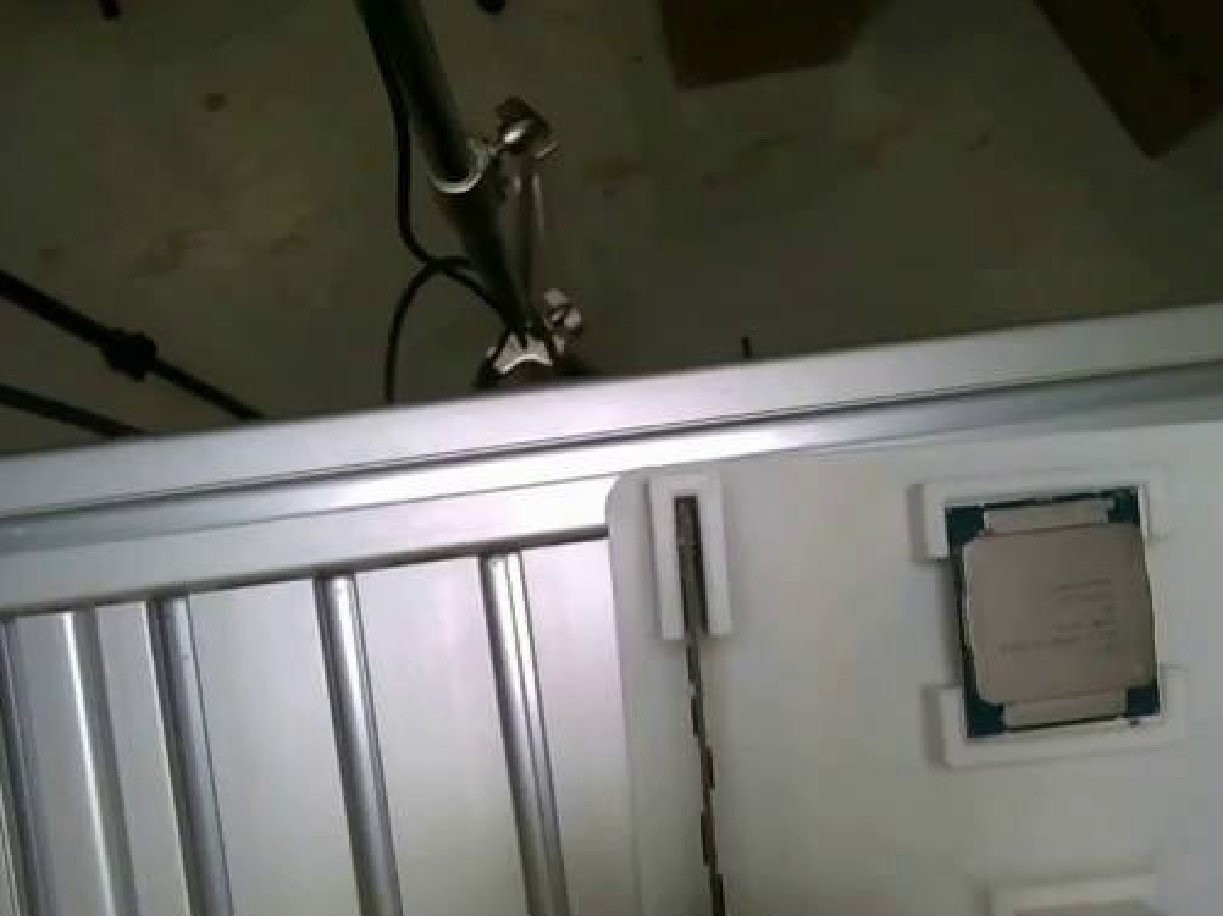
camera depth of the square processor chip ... 8 inches
